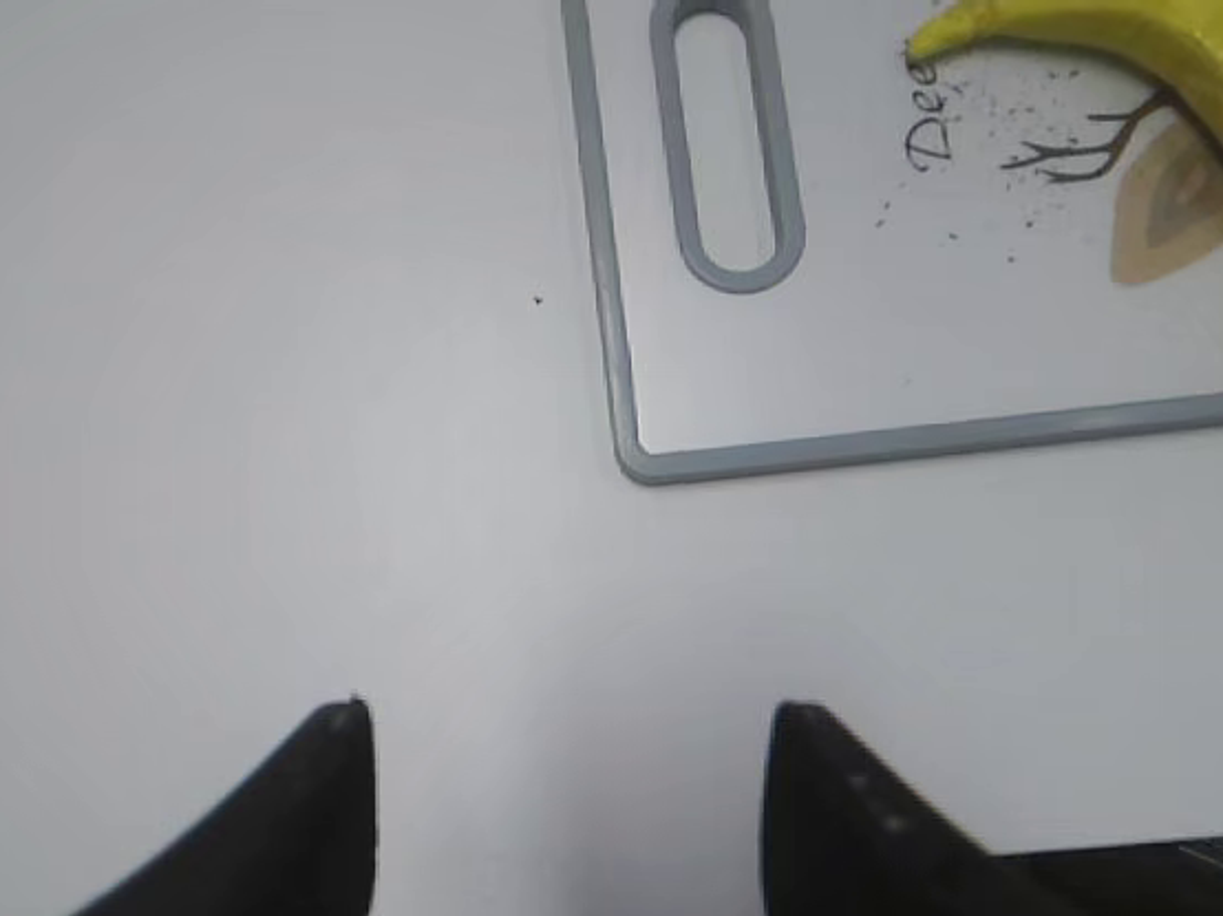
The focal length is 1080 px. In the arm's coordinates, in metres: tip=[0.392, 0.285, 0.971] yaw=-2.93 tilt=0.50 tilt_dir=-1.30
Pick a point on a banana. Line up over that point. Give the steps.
Banana: at (1188, 43)
Spot straight below the gripper: (578, 703)
Error right in the picture ≈ 0.177 m
Error up in the picture ≈ 0.194 m
Picture right, in the arm's axes = (cos(yaw), sin(yaw)) = (cos(-2.93), sin(-2.93)) = (-0.978, -0.210)
Picture up, in the arm's axes = (-sin(yaw), cos(yaw)) = (0.210, -0.978)
Move = error right × picture right + error up × picture up = 0.177 × (-0.978, -0.210) + 0.194 × (0.210, -0.978) = (-0.132, -0.227) m
New position = tip + move = (0.392, 0.285) + (-0.132, -0.227) = (0.260, 0.058) m
Length of the move = √((-0.132)² + (-0.227)²) = 0.263 m
Already lined up (within 0.02 m)? 0.263 ≥ 0.02, so no
